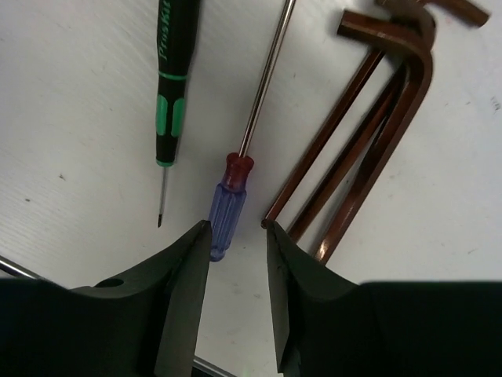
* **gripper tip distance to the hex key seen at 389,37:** 10 centimeters
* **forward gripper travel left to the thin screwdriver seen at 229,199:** 2 centimeters
